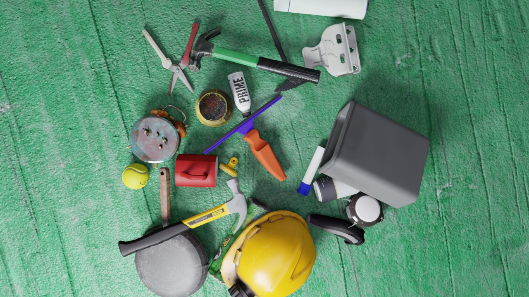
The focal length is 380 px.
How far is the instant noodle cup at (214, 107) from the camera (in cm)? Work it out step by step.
Edges: (195, 107), (233, 107)
Actual size parallel to the image plane ≈ 9.4 cm
Size in pixels = 233 - 195 = 38 px
Distance from the camera = focal length × actual size / size in pixels = 380 × 9.4 / 38 = 94.0 cm
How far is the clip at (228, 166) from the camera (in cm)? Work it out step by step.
Edges: (232, 156), (232, 176)
Actual size parallel to the image plane ≈ 5.2 cm
Size in pixels = 176 - 156 = 20 px
Distance from the camera = focal length × actual size / size in pixels = 380 × 5.2 / 20 = 98.8 cm
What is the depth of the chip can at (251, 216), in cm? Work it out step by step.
Edges: (261, 200), (213, 277)
Actual size parallel to the image plane ≈ 23.2 cm
Size in pixels = √((261 - 213)² + (277 - 200)²) = 91 px
Distance from the camera = focal length × actual size / size in pixels = 380 × 23.2 / 91 = 96.9 cm
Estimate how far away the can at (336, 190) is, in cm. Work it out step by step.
Edges: (318, 201), (359, 190)
Actual size parallel to the image plane ≈ 10.9 cm
Size in pixels = √((359 - 318)² + (201 - 190)²) = 42 px
Distance from the camera = focal length × actual size / size in pixels = 380 × 10.9 / 42 = 98.6 cm
